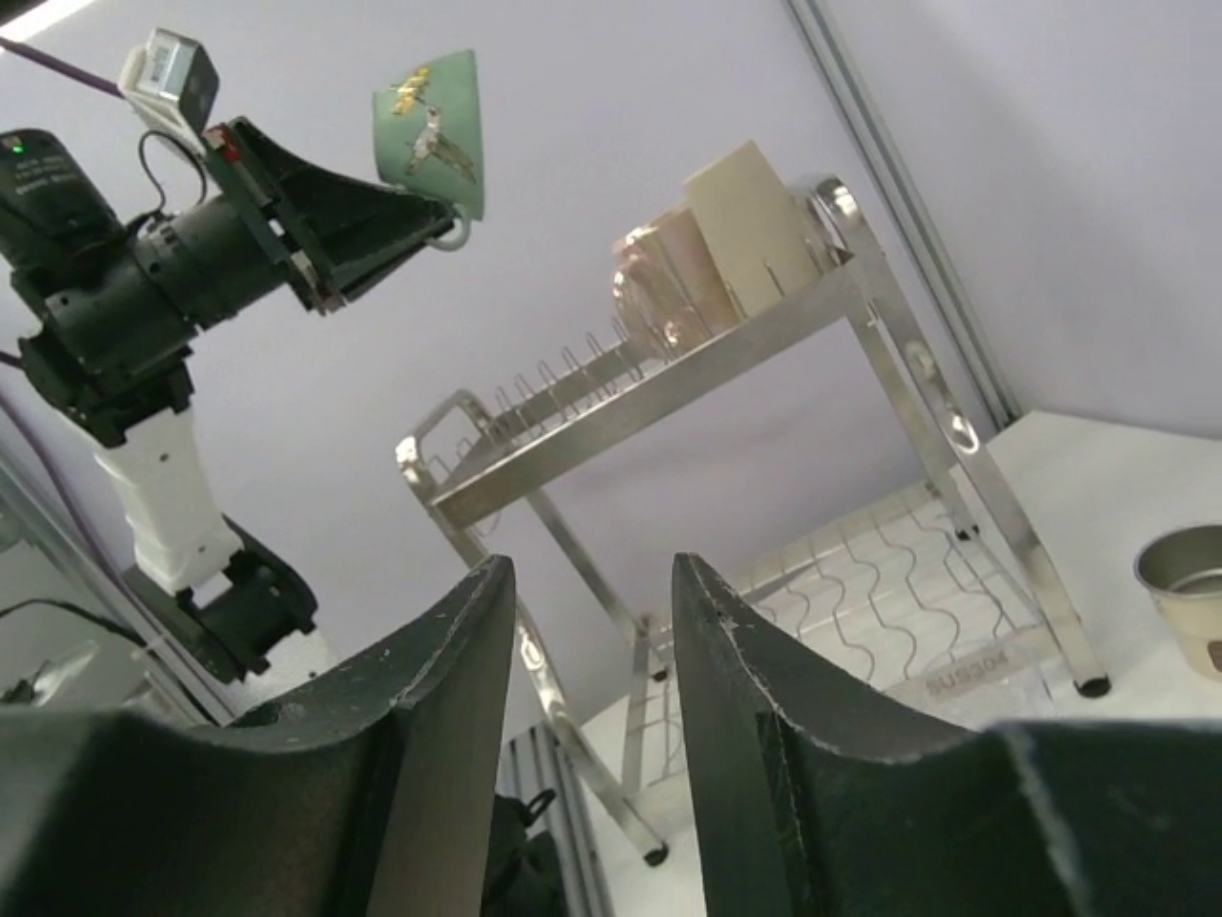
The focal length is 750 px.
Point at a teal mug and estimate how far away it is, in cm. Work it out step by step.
Location: (426, 115)
Endpoints: (375, 156), (481, 148)
Apparent span = sqrt((481 - 375)**2 + (156 - 148)**2) = 106 px
Real span ~ 6.3 cm
Distance from the camera = focal length * real span / apparent span = 750 * 6.3 / 106 = 44.6 cm
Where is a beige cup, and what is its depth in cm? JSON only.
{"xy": [1180, 562], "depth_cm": 52.2}
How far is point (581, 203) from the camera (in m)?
0.851
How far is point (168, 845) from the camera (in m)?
0.036
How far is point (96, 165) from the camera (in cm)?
75.5
